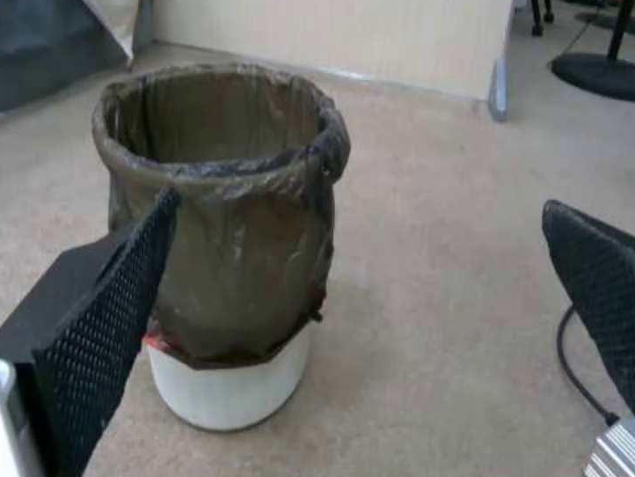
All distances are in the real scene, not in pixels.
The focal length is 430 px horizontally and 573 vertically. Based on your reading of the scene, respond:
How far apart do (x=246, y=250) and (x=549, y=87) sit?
5.162ft

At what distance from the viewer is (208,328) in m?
0.394

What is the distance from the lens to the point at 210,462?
44.9cm

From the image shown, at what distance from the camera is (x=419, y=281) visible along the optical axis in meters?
0.698

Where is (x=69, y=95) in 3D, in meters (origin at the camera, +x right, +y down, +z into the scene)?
(-0.677, -0.293, 1.173)

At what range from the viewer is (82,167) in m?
0.898

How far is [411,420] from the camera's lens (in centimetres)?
50.1

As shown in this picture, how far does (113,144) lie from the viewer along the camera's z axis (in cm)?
38.5

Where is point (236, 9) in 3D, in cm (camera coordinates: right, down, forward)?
(-27.9, -58.9, 145.9)

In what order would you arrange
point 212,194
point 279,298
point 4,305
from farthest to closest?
point 4,305 > point 279,298 > point 212,194

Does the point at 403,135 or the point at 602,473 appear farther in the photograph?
the point at 403,135

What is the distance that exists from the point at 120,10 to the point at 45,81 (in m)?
0.257

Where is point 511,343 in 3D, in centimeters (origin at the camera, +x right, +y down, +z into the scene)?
(27.9, 11.4, 60.9)

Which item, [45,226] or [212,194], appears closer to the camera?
[212,194]

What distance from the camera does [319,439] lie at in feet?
1.563

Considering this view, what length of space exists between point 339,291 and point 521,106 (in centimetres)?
104.3

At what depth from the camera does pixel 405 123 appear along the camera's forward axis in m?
1.198

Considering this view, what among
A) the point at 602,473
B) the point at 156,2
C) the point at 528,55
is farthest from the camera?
the point at 528,55

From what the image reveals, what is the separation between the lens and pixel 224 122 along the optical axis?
572 millimetres

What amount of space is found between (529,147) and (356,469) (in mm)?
946

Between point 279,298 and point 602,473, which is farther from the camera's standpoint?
point 602,473

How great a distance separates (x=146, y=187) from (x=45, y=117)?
0.895m

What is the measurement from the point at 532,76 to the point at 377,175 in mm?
1076
